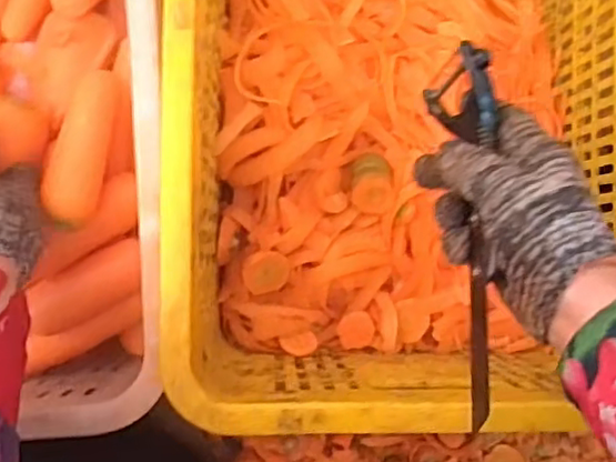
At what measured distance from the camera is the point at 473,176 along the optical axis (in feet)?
1.132

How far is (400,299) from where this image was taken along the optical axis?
65.3 centimetres

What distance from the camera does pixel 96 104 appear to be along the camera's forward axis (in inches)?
18.87

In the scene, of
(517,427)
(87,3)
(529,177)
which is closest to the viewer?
(529,177)

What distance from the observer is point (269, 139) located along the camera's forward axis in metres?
0.576

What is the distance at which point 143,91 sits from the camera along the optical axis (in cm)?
43.2

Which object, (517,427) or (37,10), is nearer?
(517,427)

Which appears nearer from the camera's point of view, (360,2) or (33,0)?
(33,0)

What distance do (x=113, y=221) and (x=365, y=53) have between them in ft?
0.893

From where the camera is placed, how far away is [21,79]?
20.52 inches

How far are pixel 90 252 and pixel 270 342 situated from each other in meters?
0.190

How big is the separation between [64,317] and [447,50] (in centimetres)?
40.3

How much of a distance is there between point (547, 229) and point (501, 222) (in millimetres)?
22

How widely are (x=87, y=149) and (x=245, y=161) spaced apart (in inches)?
5.89

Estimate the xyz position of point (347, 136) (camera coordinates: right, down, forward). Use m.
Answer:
(0.035, -0.083, 0.607)

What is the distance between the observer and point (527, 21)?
2.189 ft

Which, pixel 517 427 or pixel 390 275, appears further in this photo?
pixel 390 275

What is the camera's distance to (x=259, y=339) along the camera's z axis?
620mm

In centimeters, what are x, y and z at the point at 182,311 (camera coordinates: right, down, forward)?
(-7.6, 4.9, 42.7)

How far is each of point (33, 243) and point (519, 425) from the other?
1.020 ft

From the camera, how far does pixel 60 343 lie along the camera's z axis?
0.502 meters

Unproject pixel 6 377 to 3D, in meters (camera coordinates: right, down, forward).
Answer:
(-0.144, 0.070, 0.341)

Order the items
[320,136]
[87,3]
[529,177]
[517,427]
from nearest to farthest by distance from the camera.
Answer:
[529,177] < [517,427] < [87,3] < [320,136]
